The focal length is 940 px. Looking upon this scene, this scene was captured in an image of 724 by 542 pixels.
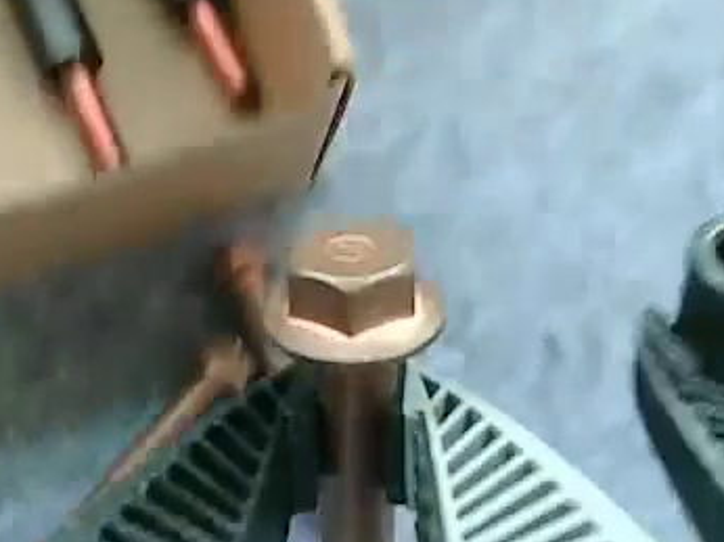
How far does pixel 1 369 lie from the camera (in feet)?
0.802

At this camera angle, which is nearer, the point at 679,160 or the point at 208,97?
the point at 208,97

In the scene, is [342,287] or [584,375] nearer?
[342,287]

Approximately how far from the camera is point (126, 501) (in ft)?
0.323

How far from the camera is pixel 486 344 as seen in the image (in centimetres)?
26.6

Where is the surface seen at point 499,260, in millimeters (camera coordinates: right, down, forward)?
(40, -3, 274)

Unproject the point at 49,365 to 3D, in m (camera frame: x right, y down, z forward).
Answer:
(-0.081, 0.024, 0.247)

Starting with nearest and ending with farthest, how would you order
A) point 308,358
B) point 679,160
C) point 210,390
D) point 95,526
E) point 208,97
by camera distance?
point 95,526
point 308,358
point 210,390
point 208,97
point 679,160

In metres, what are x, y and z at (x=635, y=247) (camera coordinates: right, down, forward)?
(0.083, -0.007, 0.285)

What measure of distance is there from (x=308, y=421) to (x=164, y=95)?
0.164 metres

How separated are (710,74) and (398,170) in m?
0.115

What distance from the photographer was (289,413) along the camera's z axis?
11.8 centimetres

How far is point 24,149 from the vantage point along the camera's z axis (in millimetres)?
250

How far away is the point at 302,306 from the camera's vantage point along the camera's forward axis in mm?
117

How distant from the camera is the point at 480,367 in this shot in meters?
0.264

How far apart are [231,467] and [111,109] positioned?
6.82 inches

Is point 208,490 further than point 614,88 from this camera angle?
No

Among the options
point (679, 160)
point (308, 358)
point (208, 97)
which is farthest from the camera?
point (679, 160)

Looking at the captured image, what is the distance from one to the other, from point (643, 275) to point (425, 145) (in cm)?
7.7

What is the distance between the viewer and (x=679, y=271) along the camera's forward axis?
11.27 inches

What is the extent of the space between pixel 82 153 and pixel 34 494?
88 millimetres

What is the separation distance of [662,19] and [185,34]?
0.512ft

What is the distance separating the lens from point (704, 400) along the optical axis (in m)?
0.143
